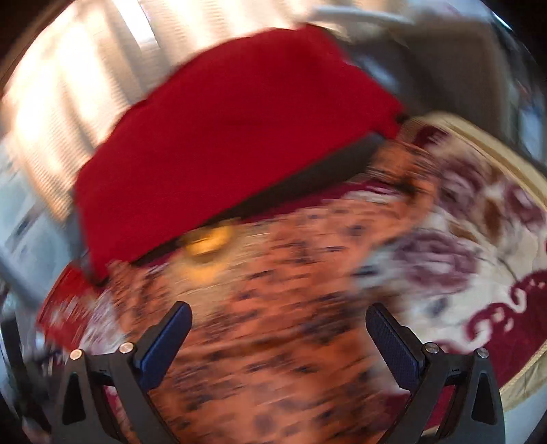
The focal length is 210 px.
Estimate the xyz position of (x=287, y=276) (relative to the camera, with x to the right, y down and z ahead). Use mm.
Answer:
(18, 60, 329)

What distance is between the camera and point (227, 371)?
0.242 m

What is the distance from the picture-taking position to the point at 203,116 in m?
0.512

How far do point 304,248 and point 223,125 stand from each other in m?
0.417

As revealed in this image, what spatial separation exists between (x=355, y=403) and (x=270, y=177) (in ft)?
1.640

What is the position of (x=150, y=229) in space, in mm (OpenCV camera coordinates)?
(-412, -31, 606)

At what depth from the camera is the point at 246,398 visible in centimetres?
20.4

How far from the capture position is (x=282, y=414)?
176 millimetres

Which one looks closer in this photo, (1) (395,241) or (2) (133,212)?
(1) (395,241)

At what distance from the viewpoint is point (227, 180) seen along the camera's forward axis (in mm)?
543

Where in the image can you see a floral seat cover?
(479, 266)

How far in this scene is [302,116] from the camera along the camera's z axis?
48.2cm

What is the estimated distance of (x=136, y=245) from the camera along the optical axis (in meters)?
0.624

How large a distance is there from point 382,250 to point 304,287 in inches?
5.05

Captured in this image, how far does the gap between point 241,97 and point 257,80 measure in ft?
0.232

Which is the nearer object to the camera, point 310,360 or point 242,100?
point 310,360

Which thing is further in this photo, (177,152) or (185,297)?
(177,152)

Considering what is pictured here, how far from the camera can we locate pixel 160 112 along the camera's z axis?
524 millimetres
